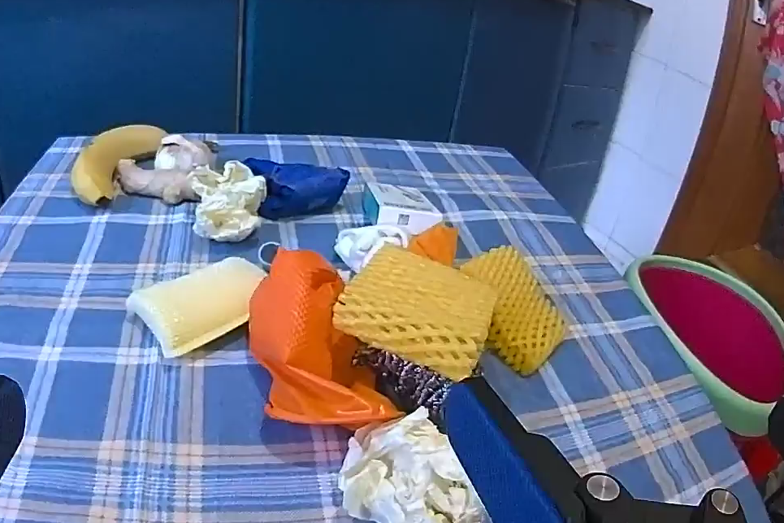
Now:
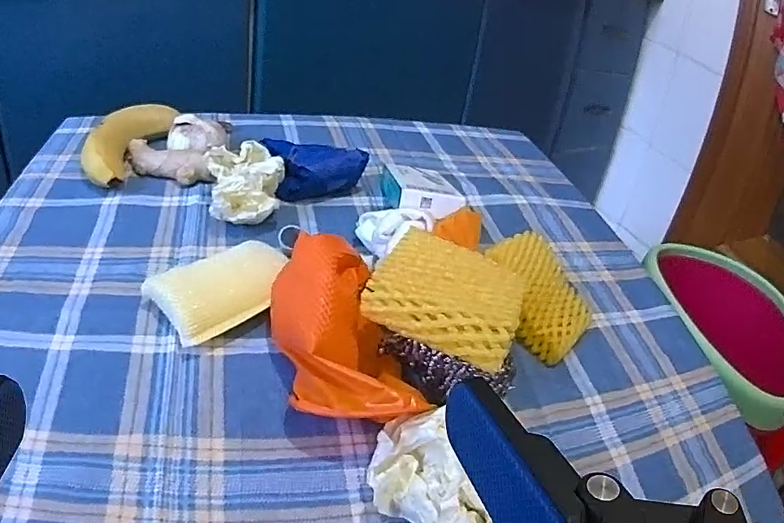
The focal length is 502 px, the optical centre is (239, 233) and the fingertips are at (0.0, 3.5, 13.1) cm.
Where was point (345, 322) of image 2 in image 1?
[320, 334]
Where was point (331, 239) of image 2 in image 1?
[308, 255]
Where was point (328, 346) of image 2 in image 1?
[302, 358]
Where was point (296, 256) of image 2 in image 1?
[274, 272]
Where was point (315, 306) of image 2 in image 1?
[290, 319]
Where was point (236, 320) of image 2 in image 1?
[216, 333]
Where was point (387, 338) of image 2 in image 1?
[361, 350]
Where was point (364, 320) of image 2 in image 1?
[338, 332]
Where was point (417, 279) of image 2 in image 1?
[389, 293]
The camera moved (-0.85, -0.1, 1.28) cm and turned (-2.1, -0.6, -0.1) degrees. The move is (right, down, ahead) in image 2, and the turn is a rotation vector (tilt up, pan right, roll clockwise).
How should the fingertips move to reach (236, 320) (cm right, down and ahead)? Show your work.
Same point in image 1: (216, 333)
Lens distortion: small
Corrected for the turn = (216, 333) rotated by (2.1, 0.6, 0.1) degrees = (221, 314)
Parallax in x = 221 - 236 = -15 px
Pixels from centre = 221 - 239 = -18 px
Depth = (focal length · move right - pixels from centre · move ahead) / parallax = (502 · (-0.85) - (-18) · 1.28) / (-15) = (-426.7 - (-23.04)) / (-15) = -403.66 / (-15) = 26.9 cm
Right of the camera = (x - centre x) · depth / focal length = (236 - 239) · 26.9 / 502 = -0.2 cm
Down from the camera = (y - centre y) · depth / focal length = (320 - 233) · 26.9 / 502 = 4.7 cm
From the fingertips = (right, down, depth) - fingertips = (-0.2, 4.7, 26.9) - (0.0, 3.5, 13.1) = (-0.2, 1.2, 13.8) cm
Would closing now pinch that exact spot? no
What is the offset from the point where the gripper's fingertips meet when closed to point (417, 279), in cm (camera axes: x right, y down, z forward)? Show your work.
Same point in image 1: (389, 293)
Lens distortion: too large to triangulate
Depth ≈ 23.6 cm
Right of the camera ≈ 8.7 cm
Down from the camera ≈ 2.3 cm
From the fingertips = (right, down, depth) - fingertips = (8.7, 2.3, 23.6) - (0.0, 3.5, 13.1) = (8.7, -1.2, 10.5) cm
Would closing now pinch that exact spot? no
